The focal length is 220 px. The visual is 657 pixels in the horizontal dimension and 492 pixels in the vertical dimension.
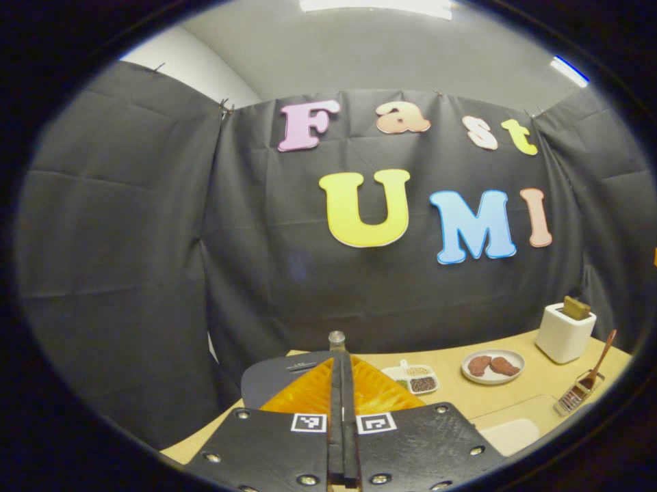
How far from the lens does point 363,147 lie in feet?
2.807

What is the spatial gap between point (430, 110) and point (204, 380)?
5.981ft

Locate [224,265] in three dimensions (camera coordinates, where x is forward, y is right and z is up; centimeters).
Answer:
(85.2, -44.5, -9.2)

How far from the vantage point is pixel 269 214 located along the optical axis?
859 mm

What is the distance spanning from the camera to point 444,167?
0.786m

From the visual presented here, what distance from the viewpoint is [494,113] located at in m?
0.767

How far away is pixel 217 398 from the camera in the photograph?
678 mm

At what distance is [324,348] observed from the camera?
79.7 cm

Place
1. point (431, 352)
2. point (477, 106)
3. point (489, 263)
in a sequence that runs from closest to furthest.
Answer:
1. point (431, 352)
2. point (489, 263)
3. point (477, 106)

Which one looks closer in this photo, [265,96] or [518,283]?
[518,283]

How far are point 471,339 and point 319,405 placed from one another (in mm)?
937

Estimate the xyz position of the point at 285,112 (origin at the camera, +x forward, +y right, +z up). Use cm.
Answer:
(94.0, -24.0, 80.5)

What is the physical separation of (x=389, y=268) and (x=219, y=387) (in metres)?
1.047

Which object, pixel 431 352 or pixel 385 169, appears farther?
pixel 385 169

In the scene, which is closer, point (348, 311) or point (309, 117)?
point (348, 311)

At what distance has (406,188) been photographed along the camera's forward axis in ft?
2.625

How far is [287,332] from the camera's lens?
818 mm

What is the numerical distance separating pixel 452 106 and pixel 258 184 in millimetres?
1136

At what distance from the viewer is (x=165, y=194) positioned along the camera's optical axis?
2.272 ft

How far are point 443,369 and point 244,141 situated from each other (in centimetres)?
138.3

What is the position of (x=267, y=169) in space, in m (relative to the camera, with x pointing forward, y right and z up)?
(0.897, -0.276, 0.386)

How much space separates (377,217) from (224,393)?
1216 mm

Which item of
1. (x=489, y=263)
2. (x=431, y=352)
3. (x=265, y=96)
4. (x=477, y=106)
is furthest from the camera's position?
(x=265, y=96)
